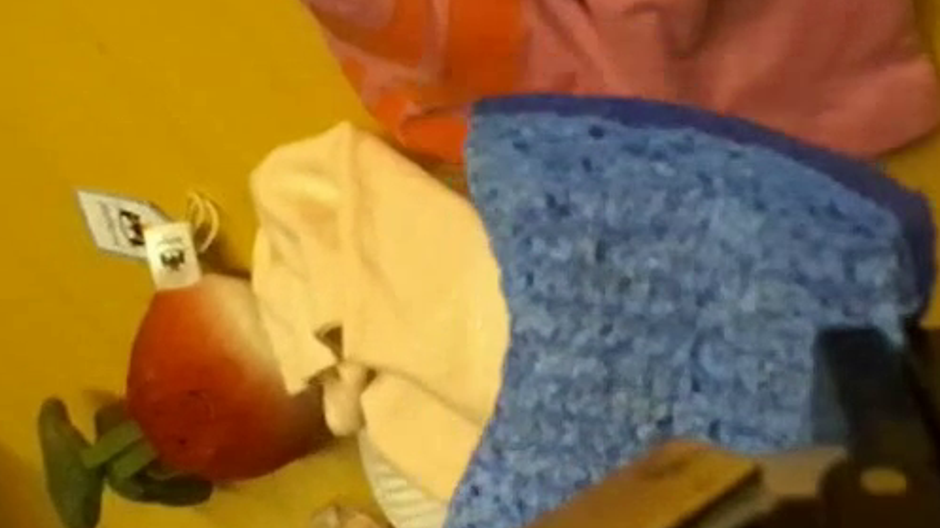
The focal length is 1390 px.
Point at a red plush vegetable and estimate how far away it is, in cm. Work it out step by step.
Pixel: (231, 428)
Edge pixels: (153, 294), (267, 472)
Size in the image = √((267 - 153)² + (472 - 294)²) = 211 px
True size ≈ 8.4 cm
Depth = focal length × true size / size in the image = 1390 × 8.4 / 211 = 55.3 cm
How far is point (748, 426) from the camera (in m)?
0.18
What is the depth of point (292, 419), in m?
0.55
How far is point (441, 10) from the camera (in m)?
0.38
